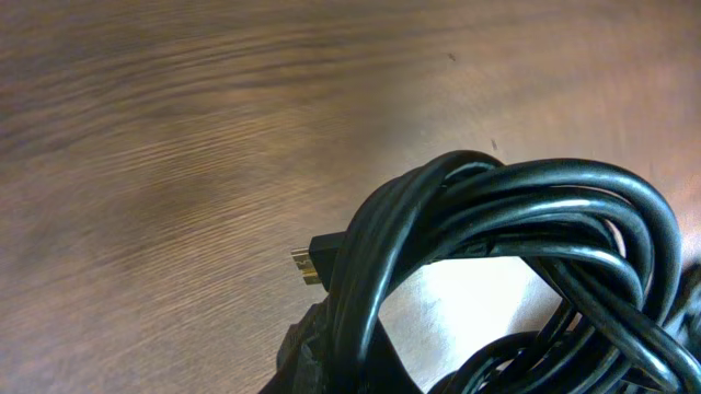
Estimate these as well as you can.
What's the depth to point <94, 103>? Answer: Looks like 0.186 metres.
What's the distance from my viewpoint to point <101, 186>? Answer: Point <101, 186> sits about 0.185 metres away.
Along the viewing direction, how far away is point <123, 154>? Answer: The camera is 0.190 metres from point <123, 154>.
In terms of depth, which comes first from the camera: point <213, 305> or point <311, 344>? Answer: Point <311, 344>, I think.
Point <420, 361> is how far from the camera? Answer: Roughly 0.265 metres.
